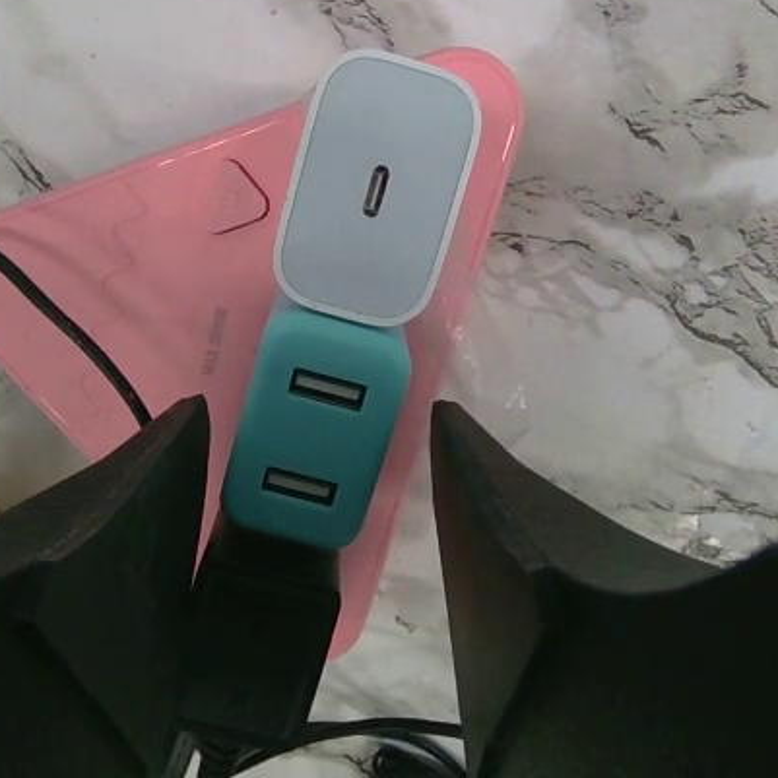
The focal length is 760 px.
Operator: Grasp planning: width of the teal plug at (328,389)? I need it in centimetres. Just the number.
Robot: 2.5
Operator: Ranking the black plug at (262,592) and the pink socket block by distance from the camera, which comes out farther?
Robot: pink socket block
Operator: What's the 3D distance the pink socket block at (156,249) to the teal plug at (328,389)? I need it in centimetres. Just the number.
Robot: 5.9
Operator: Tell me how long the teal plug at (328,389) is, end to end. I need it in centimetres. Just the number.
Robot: 3.9
